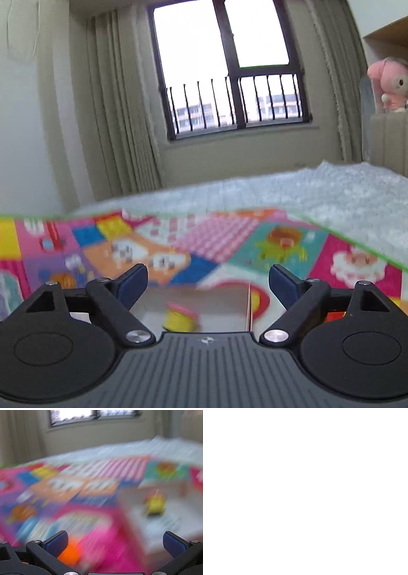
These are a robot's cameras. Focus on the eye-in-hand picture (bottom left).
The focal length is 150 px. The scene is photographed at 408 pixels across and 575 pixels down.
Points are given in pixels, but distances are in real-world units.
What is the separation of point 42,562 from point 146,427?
2462 millimetres

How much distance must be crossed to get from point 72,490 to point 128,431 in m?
1.908

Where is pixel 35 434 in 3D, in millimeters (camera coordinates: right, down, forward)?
(-864, -754, 1719)

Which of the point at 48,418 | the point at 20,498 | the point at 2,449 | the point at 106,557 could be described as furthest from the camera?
the point at 48,418

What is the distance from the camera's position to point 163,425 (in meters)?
2.040

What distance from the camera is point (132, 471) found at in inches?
23.85

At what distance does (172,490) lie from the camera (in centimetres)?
36.9

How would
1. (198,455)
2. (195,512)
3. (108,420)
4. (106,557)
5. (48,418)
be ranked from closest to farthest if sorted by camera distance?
(106,557)
(195,512)
(198,455)
(48,418)
(108,420)

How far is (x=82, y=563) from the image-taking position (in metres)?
0.230

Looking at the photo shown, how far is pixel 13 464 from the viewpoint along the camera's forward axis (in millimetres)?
1785

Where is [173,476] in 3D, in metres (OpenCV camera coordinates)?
(0.276, -0.065, 0.534)

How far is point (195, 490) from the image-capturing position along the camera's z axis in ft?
1.061

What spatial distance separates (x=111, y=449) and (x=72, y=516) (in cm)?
88.6

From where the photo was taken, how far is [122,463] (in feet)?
2.279

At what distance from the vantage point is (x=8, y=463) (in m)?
1.730

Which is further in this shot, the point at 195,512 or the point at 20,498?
the point at 20,498

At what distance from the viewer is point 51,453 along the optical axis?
1.981m

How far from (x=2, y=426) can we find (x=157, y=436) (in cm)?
232.6

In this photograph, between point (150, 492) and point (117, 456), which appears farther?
point (117, 456)

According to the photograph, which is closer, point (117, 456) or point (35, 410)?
point (117, 456)

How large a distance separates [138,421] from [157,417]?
0.319 meters

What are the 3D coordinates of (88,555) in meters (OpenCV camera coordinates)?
(-0.024, 0.110, 0.247)

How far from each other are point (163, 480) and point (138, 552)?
36.9 cm
